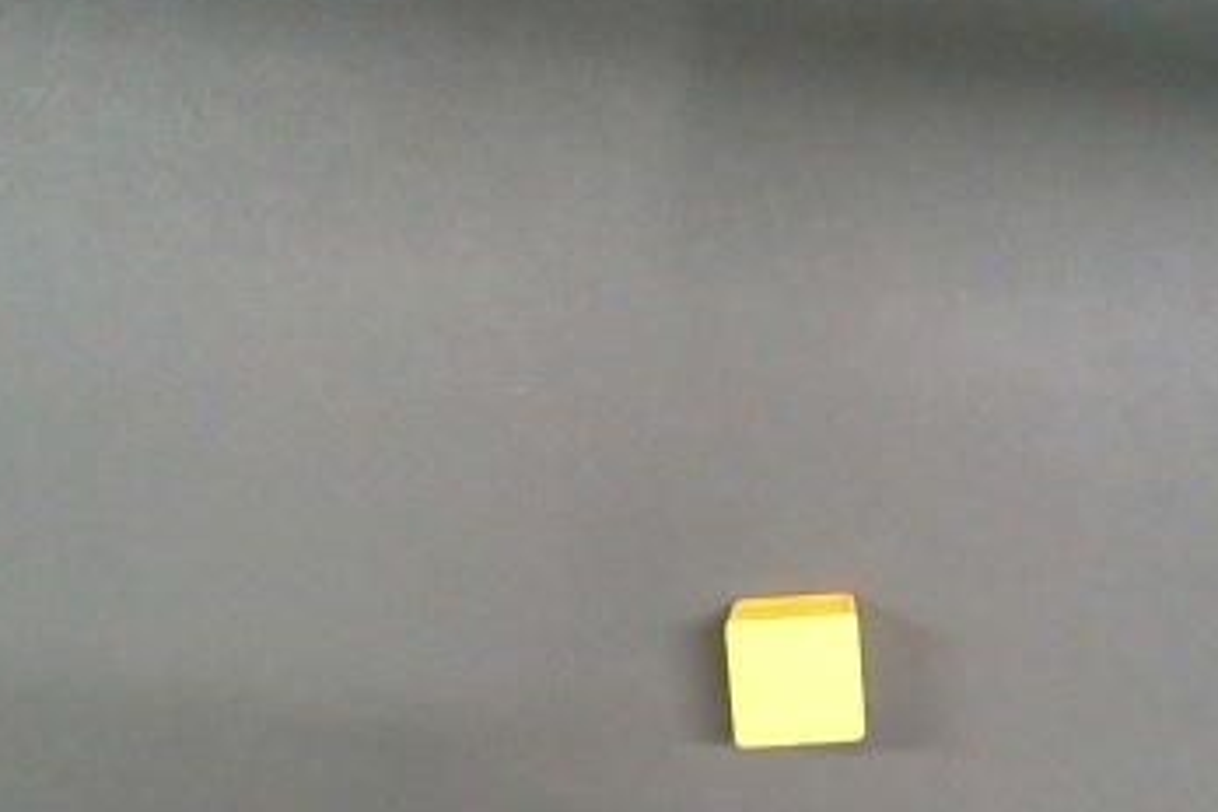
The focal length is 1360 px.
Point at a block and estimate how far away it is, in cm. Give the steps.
Position in the image: (792, 645)
Opposite edges: (728, 676), (864, 666)
Apparent size = sqrt((864 - 728)^2 + (676 - 666)^2) = 136 px
Actual size: about 5.1 cm
Depth = focal length * actual size / apparent size = 1360 * 5.1 / 136 = 51.0 cm
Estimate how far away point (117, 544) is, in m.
0.567
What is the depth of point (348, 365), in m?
0.552
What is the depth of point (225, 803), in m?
0.582
